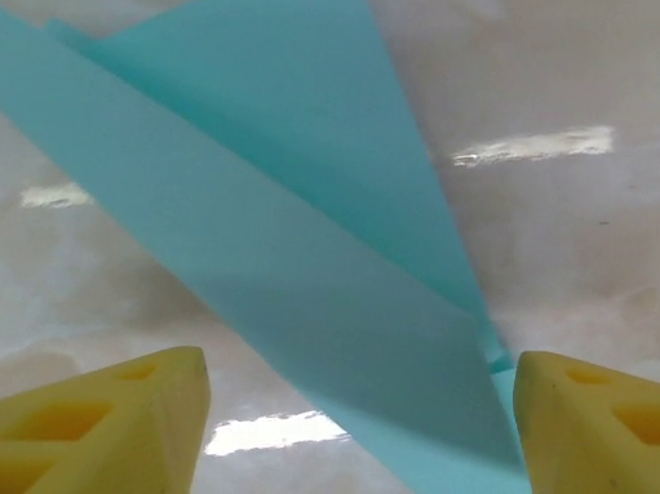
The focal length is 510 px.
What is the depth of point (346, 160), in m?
0.112
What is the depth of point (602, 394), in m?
0.073
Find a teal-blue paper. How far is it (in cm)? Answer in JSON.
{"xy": [376, 348], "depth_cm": 11.4}
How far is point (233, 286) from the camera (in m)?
0.109
